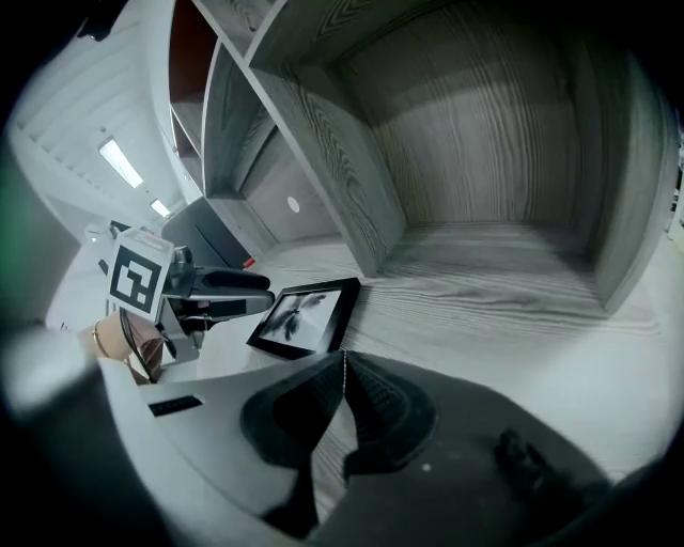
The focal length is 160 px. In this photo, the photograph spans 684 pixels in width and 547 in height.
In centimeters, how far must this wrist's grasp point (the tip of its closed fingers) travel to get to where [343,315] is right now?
6.1

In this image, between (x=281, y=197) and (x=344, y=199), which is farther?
(x=281, y=197)

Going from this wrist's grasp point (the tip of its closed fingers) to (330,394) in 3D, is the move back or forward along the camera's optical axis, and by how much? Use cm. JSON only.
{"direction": "back", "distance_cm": 1.9}

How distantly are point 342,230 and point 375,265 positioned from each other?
0.07 meters

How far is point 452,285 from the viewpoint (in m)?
0.14

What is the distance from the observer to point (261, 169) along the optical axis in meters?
0.38

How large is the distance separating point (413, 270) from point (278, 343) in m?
0.18

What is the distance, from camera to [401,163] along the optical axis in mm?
193

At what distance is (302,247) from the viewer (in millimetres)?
444

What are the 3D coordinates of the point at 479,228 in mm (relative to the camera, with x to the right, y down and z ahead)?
(175, -59, 172)

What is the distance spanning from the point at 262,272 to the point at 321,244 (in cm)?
22.0

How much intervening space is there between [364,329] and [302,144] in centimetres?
18.3

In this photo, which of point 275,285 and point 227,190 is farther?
point 227,190

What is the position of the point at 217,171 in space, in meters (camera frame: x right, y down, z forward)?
(-0.377, -0.300, 0.353)

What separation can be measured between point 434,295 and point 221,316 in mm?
224

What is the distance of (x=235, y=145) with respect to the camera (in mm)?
295

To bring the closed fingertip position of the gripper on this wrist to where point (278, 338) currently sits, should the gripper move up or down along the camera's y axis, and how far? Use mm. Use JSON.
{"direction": "down", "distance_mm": 29}

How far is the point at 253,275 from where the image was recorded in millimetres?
220

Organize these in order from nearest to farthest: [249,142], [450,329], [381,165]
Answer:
1. [450,329]
2. [381,165]
3. [249,142]

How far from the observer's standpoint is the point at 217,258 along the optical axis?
2.127 ft

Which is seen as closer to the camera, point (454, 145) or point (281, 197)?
point (454, 145)

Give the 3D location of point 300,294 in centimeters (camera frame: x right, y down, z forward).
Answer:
(-6.9, 3.2, 24.1)

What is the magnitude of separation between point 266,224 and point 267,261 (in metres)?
0.20

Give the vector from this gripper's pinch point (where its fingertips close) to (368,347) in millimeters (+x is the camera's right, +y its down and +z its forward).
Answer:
(27, 13, 29)

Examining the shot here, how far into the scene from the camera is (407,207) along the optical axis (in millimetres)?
236

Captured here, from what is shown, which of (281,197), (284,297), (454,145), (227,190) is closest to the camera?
(454,145)

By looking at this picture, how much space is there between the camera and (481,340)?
0.09 metres
